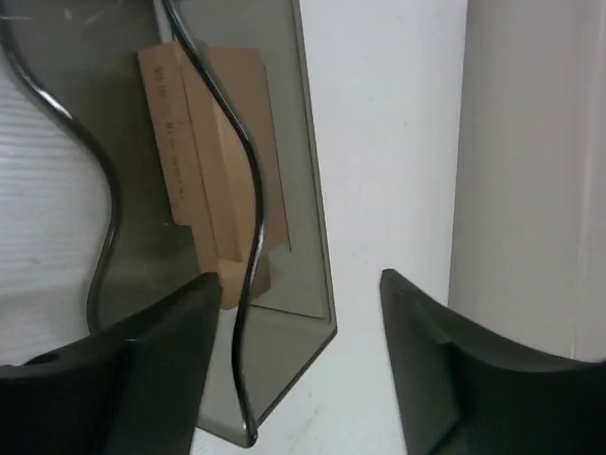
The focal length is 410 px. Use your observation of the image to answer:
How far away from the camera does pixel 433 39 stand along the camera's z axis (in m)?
0.417

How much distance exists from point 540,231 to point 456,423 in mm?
510

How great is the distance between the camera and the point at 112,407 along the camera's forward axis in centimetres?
7.2

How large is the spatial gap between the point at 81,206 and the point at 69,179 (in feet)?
0.035

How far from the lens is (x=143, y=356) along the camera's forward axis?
85mm

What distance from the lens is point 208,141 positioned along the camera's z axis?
0.161m

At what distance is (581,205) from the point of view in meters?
0.474

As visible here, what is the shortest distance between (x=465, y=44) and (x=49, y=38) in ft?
1.794

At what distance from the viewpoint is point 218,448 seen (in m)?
0.225

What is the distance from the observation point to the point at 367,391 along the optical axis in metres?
0.366

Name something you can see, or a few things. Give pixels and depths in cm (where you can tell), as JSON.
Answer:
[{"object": "grey container", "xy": [304, 213]}, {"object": "wood blocks", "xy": [214, 151], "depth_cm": 16.1}]

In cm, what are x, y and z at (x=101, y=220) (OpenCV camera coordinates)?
(-8.0, -0.3, 16.4)

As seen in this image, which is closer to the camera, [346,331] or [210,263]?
[210,263]

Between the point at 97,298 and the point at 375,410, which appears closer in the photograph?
the point at 97,298

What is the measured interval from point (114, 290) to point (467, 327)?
5.51 inches

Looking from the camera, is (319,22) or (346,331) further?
(346,331)

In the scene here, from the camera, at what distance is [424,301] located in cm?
10.7

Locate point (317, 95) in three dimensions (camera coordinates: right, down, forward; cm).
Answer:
(1.0, -8.6, 26.7)
